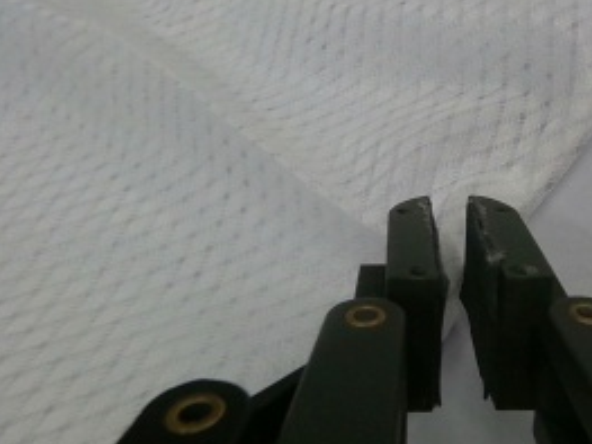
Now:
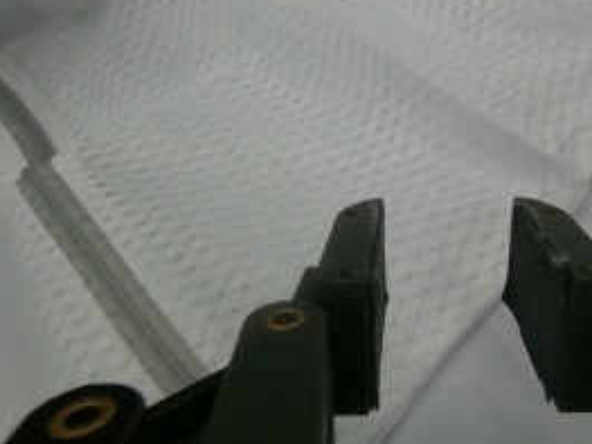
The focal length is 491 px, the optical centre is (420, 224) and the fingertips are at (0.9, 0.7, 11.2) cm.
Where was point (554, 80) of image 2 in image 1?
[427, 139]
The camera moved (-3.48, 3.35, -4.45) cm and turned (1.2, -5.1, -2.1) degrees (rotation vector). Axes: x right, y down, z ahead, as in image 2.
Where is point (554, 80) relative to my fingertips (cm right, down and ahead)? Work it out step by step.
Match in image 1: (427, 139)
Lens distortion: small
Corrected for the turn = (427, 139) rotated by (-1.2, 5.1, 2.1) degrees = (474, 150)
Shift in x = 474 - 554 = -80 px
Pixels from centre = 474 - 420 = 54 px
Depth = (focal length * move right - pixels from centre * move ahead) / shift = (491 * (-3.48) - 54 * (-4.45)) / (-80) = (-1708.68 - (-240.3)) / (-80) = -1468.38 / (-80) = 18.4 cm
Right of the camera = (x - centre x) * depth / focal length = (554 - 420) * 18.4 / 491 = 5.0 cm
Down from the camera = (y - centre y) * depth / focal length = (80 - 224) * 18.4 / 491 = -5.4 cm
Offset = (right, down, depth) - fingertips = (5.0, -5.4, 18.4) - (0.9, 0.7, 11.2) = (4.1, -6.1, 7.2) cm
Between the fingers? no
